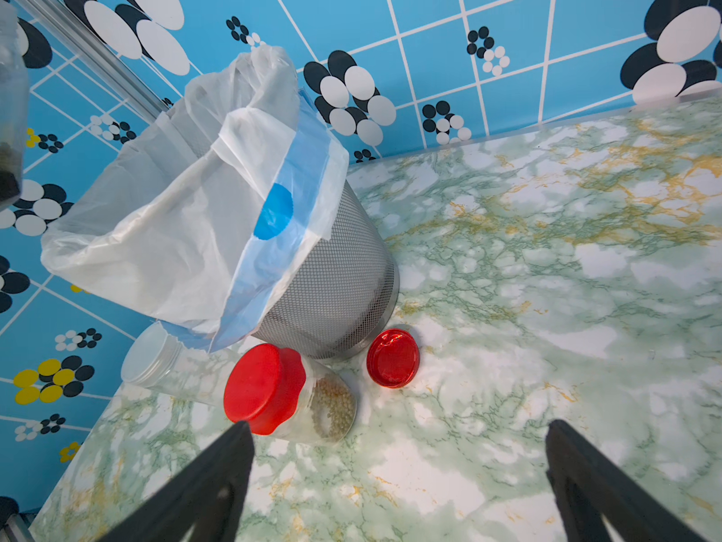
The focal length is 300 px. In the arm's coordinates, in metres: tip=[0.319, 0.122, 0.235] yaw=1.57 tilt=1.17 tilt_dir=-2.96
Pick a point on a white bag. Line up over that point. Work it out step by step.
White bag: pixel (168, 241)
Spot straight below the gripper: (496, 491)
Gap right in the image: about -0.146 m
Gap up in the image: about 0.110 m
Image right, in the arm's axes = (cos(yaw), sin(yaw)) = (cos(1.57), sin(1.57)) = (0.001, 1.000)
Image up, in the arm's axes = (-sin(yaw), cos(yaw)) = (-1.000, 0.001)
Move = gap right * image right + gap up * image up = -0.146 * (0.001, 1.000) + 0.110 * (-1.000, 0.001) = (-0.110, -0.146) m
New position = tip + move = (0.319, 0.122) + (-0.110, -0.146) = (0.209, -0.024) m
Length of the move = sqrt((-0.110)^2 + (-0.146)^2) = 0.183 m
Lined up to begin with (within 0.02 m)? 0.183 >= 0.02, so no
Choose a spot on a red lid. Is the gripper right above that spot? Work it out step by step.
Red lid: pixel (267, 377)
Spot straight below the gripper: (496, 491)
Gap right in the image: about -0.161 m
Gap up in the image: about 0.072 m
Image right, in the arm's axes = (cos(yaw), sin(yaw)) = (cos(1.57), sin(1.57)) = (0.001, 1.000)
Image up, in the arm's axes = (-sin(yaw), cos(yaw)) = (-1.000, 0.001)
Move = gap right * image right + gap up * image up = -0.161 * (0.001, 1.000) + 0.072 * (-1.000, 0.001) = (-0.072, -0.161) m
New position = tip + move = (0.319, 0.122) + (-0.072, -0.161) = (0.247, -0.039) m
Length of the move = sqrt((-0.072)^2 + (-0.161)^2) = 0.176 m
Lined up (within 0.02 m)? 0.176 >= 0.02, so no
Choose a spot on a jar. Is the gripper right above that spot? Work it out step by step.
Jar: pixel (294, 401)
Spot straight below the gripper: (496, 491)
Gap right in the image: about -0.147 m
Gap up in the image: about 0.058 m
Image right, in the arm's axes = (cos(yaw), sin(yaw)) = (cos(1.57), sin(1.57)) = (0.001, 1.000)
Image up, in the arm's axes = (-sin(yaw), cos(yaw)) = (-1.000, 0.001)
Move = gap right * image right + gap up * image up = -0.147 * (0.001, 1.000) + 0.058 * (-1.000, 0.001) = (-0.058, -0.147) m
New position = tip + move = (0.319, 0.122) + (-0.058, -0.147) = (0.261, -0.025) m
Length of the move = sqrt((-0.058)^2 + (-0.147)^2) = 0.158 m
Lined up (within 0.02 m)? 0.158 >= 0.02, so no
